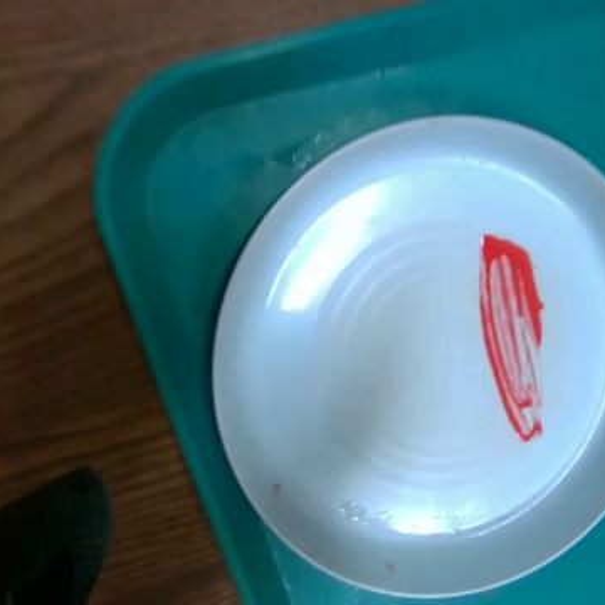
Q: how much do we shift the wrist sideways to center the fingers on the white plate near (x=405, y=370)
Report lengths in cm.
A: 1.4 centimeters to the right
Q: What is the remaining forward travel for the fingers to reach the white plate?
A) 23.4 centimeters B) 3.0 centimeters C) 6.0 centimeters D) 11.8 centimeters
A: D
